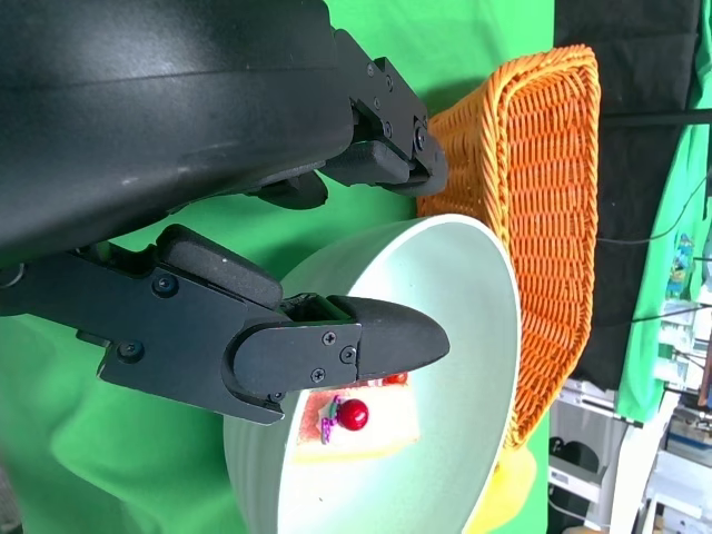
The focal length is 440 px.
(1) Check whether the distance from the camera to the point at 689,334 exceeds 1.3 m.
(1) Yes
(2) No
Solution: 2
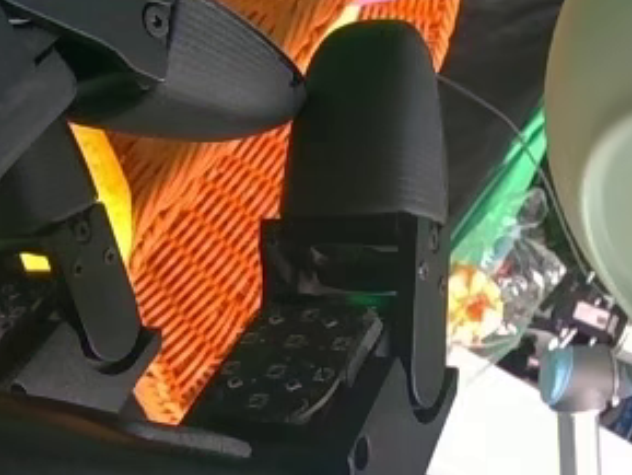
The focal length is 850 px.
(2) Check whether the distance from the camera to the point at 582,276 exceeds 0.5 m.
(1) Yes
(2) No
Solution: 1
